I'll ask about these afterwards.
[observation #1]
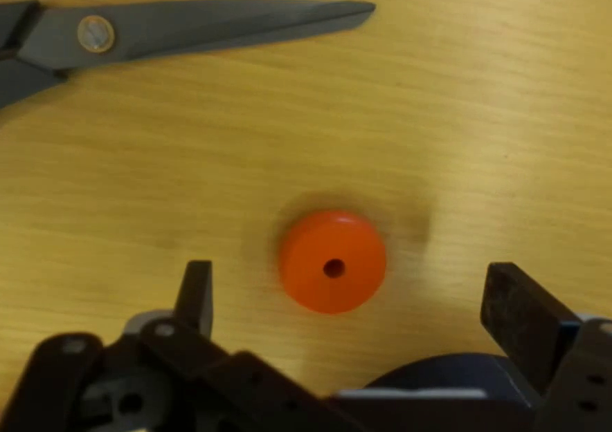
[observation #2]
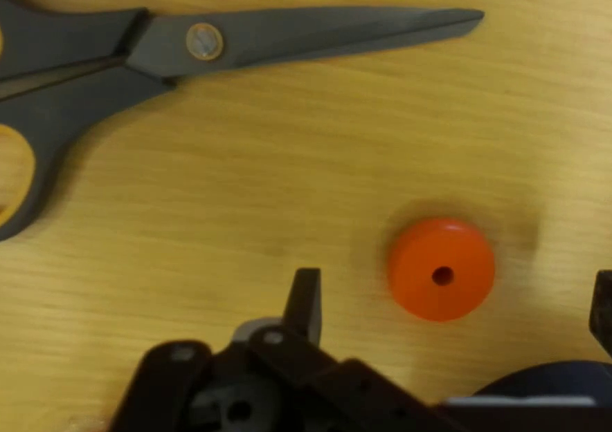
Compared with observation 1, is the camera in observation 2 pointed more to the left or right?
Left

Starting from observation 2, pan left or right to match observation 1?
Right

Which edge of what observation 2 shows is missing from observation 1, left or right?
Left

